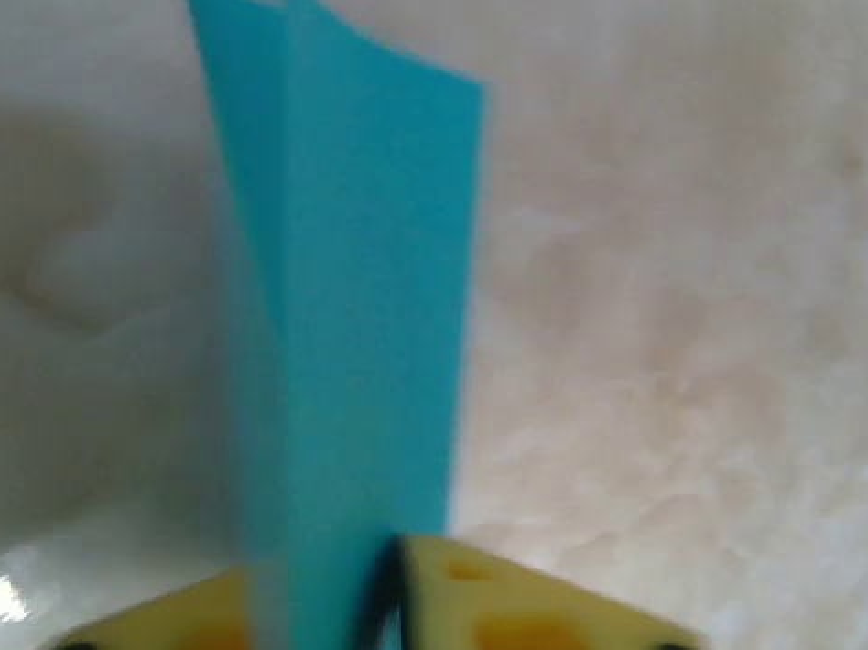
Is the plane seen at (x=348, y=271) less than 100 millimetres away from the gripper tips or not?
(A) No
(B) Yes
(B)

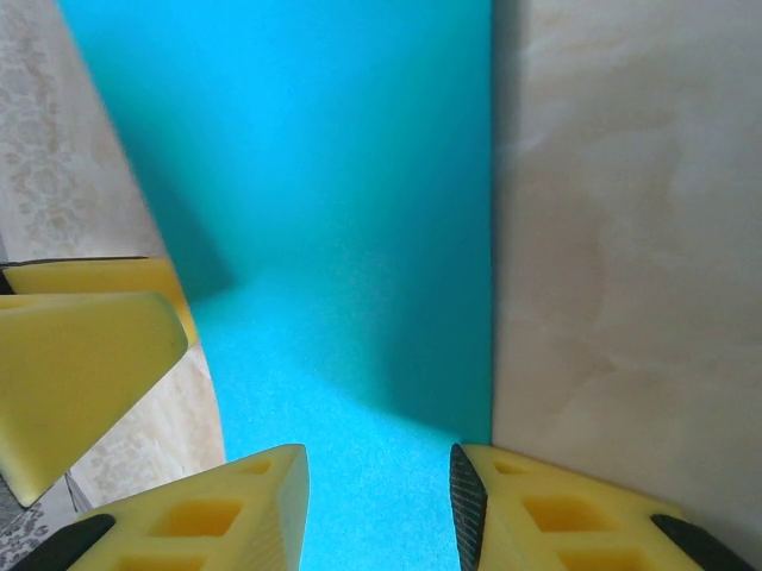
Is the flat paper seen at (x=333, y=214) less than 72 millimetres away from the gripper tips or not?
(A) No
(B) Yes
(B)

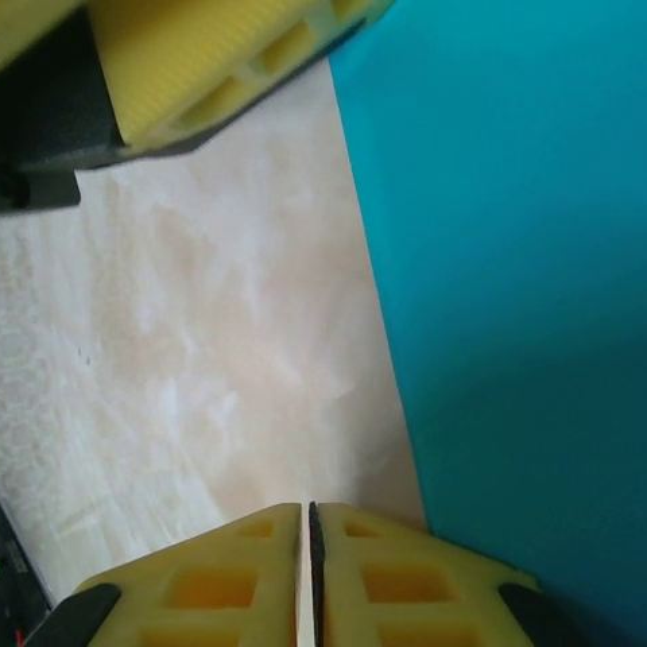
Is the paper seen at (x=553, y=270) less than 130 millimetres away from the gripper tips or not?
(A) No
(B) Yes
(B)

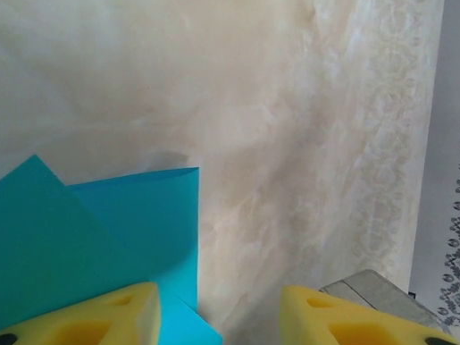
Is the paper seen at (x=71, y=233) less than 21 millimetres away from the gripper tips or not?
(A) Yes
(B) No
(B)

